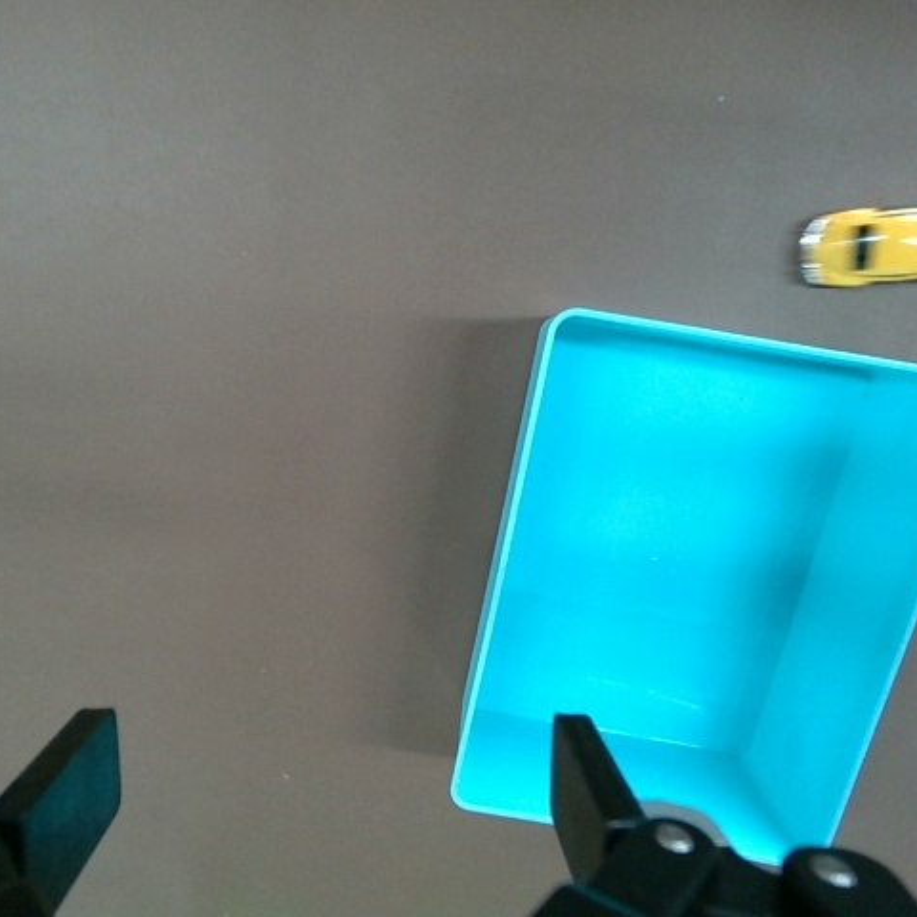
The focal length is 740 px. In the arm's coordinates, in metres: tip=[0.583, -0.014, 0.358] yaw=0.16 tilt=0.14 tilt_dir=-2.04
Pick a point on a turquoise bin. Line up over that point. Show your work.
Turquoise bin: at (732, 505)
Going straight down, the gripper lands at: (412, 428)
Gap right in the image: about 0.222 m
Gap up in the image: about -0.054 m
Image right, in the arm's axes = (cos(yaw), sin(yaw)) = (cos(0.16), sin(0.16)) = (0.987, 0.159)
Image up, in the arm's axes = (-sin(yaw), cos(yaw)) = (-0.159, 0.987)
Move = gap right * image right + gap up * image up = 0.222 * (0.987, 0.159) + (-0.054) * (-0.159, 0.987) = (0.228, -0.018) m
Goal = tip + move = (0.583, -0.014) + (0.228, -0.018) = (0.811, -0.032) m
Length of the move = sqrt(0.228^2 + (-0.018)^2) = 0.229 m
Lined up to begin with (within 0.02 m)? 0.229 >= 0.02, so no
